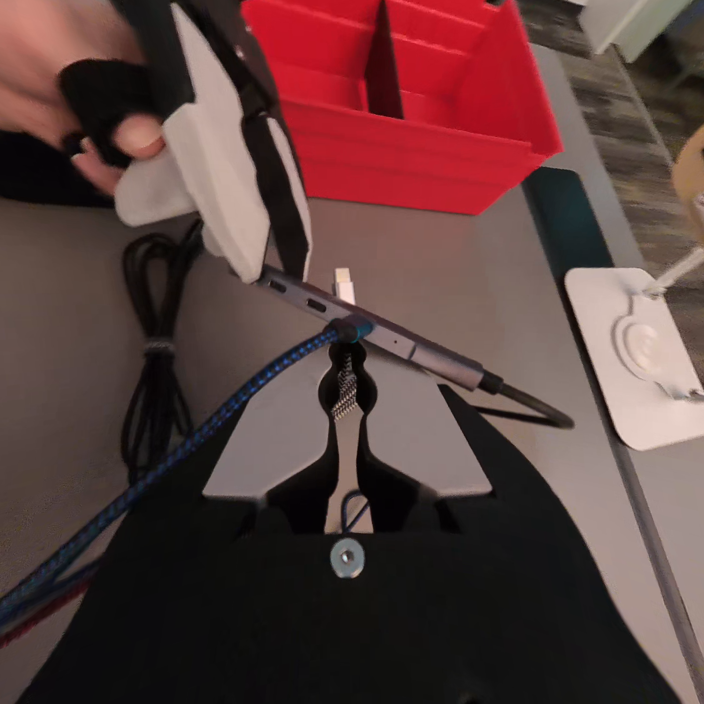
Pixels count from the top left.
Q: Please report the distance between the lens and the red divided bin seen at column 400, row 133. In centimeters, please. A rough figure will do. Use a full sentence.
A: The red divided bin seen at column 400, row 133 has a depth from the camera of 24 cm.
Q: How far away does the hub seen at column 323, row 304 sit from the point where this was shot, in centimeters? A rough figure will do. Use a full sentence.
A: The depth of the hub seen at column 323, row 304 is 11 cm.
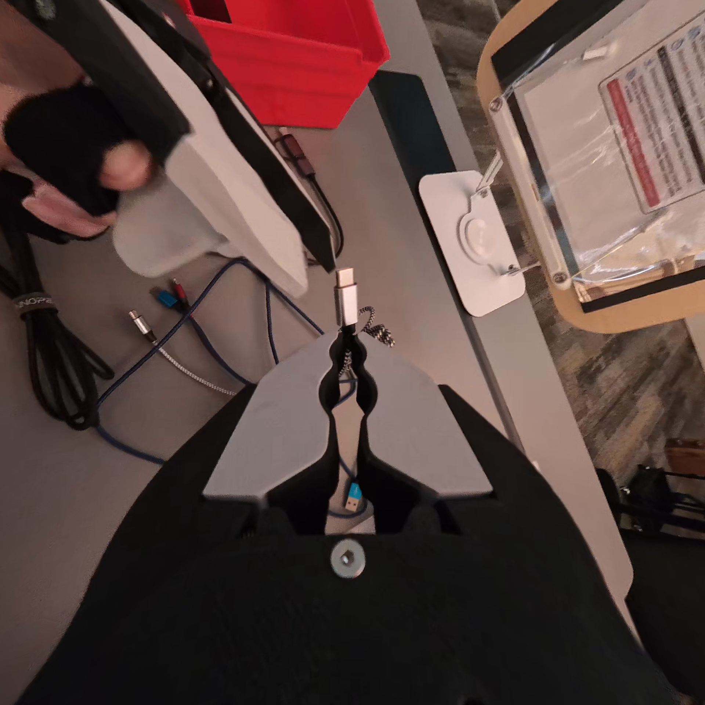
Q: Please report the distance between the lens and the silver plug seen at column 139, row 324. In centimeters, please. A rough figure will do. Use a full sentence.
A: The silver plug seen at column 139, row 324 has a depth from the camera of 24 cm.
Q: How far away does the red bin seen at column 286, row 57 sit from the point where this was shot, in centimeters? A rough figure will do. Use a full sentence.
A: The depth of the red bin seen at column 286, row 57 is 26 cm.
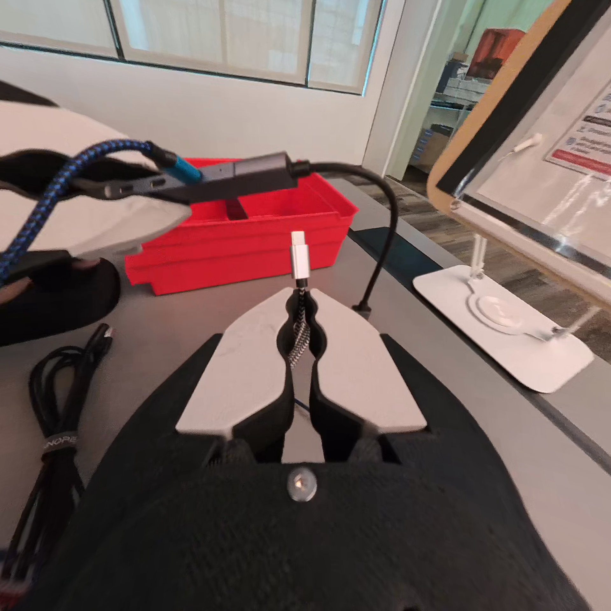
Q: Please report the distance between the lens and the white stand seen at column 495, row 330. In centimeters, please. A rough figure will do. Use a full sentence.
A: The white stand seen at column 495, row 330 has a depth from the camera of 37 cm.
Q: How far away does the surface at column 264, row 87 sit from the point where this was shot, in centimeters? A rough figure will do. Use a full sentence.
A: The depth of the surface at column 264, row 87 is 234 cm.
